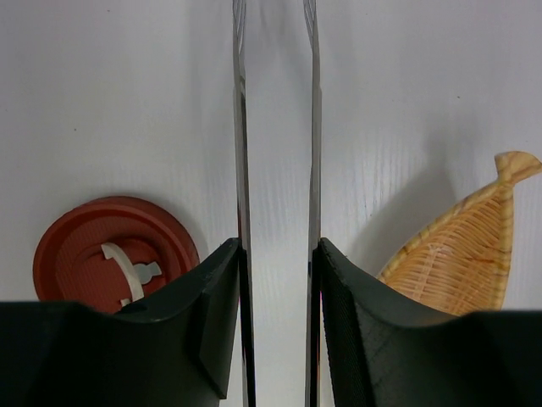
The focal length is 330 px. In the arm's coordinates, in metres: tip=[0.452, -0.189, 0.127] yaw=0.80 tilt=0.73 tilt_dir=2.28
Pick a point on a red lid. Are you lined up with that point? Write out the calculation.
Red lid: at (72, 270)
Where the gripper would land if lowered vertically: (267, 209)
Offset right in the image: about -0.143 m
Offset up in the image: about -0.042 m
Image right, in the arm's axes = (cos(yaw), sin(yaw)) = (cos(0.80), sin(0.80)) = (0.697, 0.717)
Image up, in the arm's axes = (-sin(yaw), cos(yaw)) = (-0.717, 0.697)
Move = offset right * image right + offset up * image up = -0.143 * (0.697, 0.717) + (-0.042) * (-0.717, 0.697) = (-0.070, -0.132) m
Target = tip + move = (0.452, -0.189) + (-0.070, -0.132) = (0.382, -0.321) m
Distance to move = sqrt((-0.070)^2 + (-0.132)^2) = 0.149 m
Lined up (within 0.02 m)? 0.149 >= 0.02, so no
